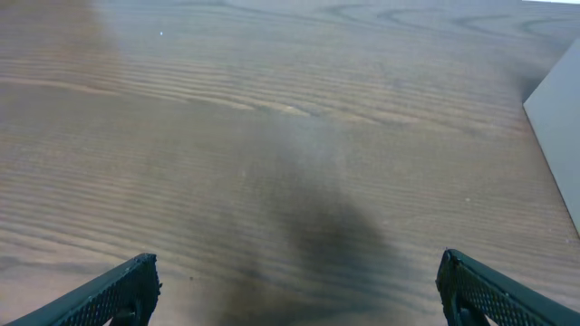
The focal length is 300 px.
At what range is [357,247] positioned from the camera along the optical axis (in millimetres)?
226

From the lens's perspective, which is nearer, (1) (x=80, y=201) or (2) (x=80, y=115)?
(1) (x=80, y=201)

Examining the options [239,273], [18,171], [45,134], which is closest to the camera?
[239,273]

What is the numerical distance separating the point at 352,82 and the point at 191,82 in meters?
0.19

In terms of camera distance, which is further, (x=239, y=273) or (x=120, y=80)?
(x=120, y=80)

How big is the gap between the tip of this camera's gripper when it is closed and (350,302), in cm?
13.0

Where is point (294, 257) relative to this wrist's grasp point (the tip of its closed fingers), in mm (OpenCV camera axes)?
(3, 37, 125)

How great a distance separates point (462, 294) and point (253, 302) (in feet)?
0.50

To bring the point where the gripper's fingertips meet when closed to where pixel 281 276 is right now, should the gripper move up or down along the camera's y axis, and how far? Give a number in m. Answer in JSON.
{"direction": "down", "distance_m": 0.048}

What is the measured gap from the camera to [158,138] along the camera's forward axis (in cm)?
29.4

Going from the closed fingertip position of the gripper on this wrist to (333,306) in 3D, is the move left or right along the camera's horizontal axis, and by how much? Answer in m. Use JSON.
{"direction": "right", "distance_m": 0.029}

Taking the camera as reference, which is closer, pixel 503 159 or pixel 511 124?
pixel 503 159

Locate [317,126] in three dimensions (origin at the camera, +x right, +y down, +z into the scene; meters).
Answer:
(0.026, -0.038, 0.306)

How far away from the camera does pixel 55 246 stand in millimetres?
224

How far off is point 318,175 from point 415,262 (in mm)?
105

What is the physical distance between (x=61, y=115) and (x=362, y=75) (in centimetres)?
34.3

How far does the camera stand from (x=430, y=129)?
304mm

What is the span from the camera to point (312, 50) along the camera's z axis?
394 mm

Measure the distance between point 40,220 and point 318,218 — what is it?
227mm

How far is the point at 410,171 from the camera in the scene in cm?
27.1

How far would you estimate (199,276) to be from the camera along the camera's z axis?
0.693 feet

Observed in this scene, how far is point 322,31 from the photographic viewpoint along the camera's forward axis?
0.42m

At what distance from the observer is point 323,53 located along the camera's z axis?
1.274ft

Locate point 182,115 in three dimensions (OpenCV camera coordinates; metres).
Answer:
(-0.117, -0.051, 0.314)

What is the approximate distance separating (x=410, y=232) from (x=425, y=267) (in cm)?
2.9

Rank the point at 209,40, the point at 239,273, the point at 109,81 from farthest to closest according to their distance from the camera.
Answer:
the point at 209,40
the point at 109,81
the point at 239,273

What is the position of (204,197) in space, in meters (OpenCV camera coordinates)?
(-0.075, 0.029, 0.252)
